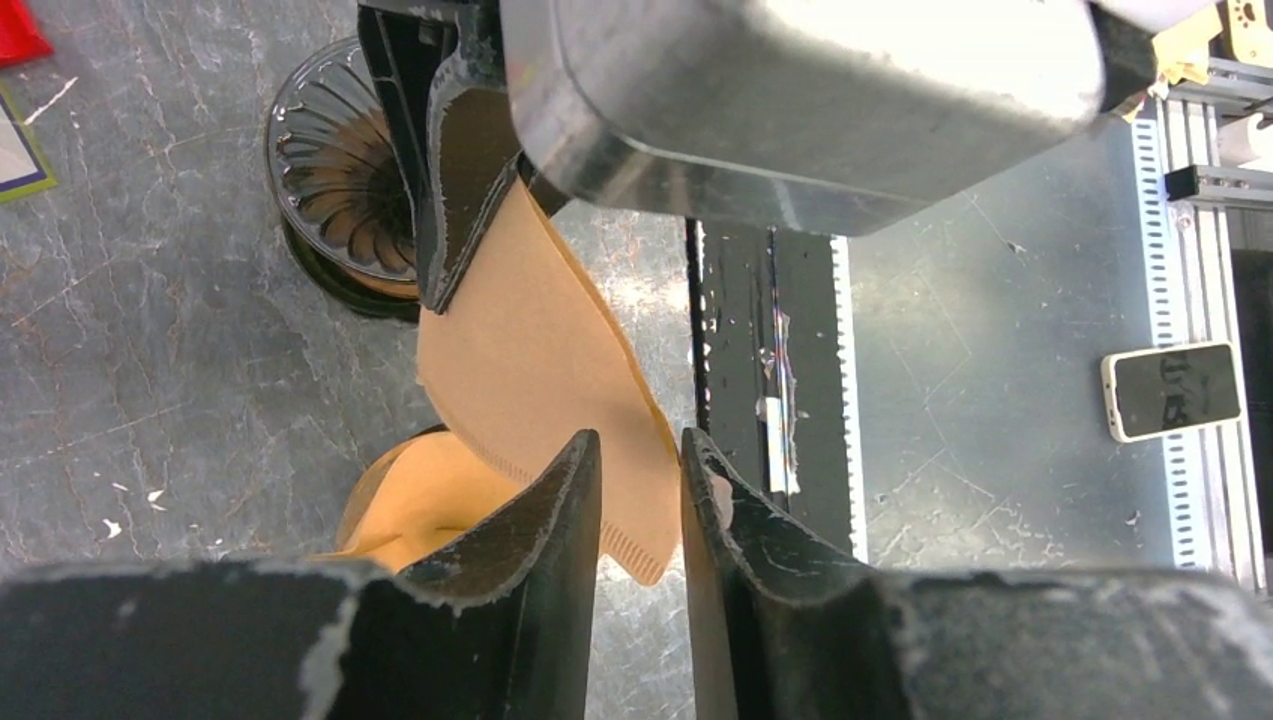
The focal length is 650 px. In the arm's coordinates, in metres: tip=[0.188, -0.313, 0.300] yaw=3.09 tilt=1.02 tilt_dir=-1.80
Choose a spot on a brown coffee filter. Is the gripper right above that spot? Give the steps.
Brown coffee filter: pixel (527, 371)
Where the gripper would land: (523, 438)
Error right in the picture ≈ -0.021 m
Error up in the picture ≈ 0.020 m
Picture right, in the arm's axes = (cos(yaw), sin(yaw)) = (cos(3.09), sin(3.09)) = (-0.999, 0.052)
Picture up, in the arm's axes = (-sin(yaw), cos(yaw)) = (-0.052, -0.999)
Move = error right × picture right + error up × picture up = -0.021 × (-0.999, 0.052) + 0.020 × (-0.052, -0.999) = (0.020, -0.021) m
Target = tip + move = (0.188, -0.313) + (0.020, -0.021) = (0.208, -0.334) m
Distance to move = √(0.020² + (-0.021)²) = 0.029 m
Lined up (within 0.02 m)? 0.029 ≥ 0.02, so no
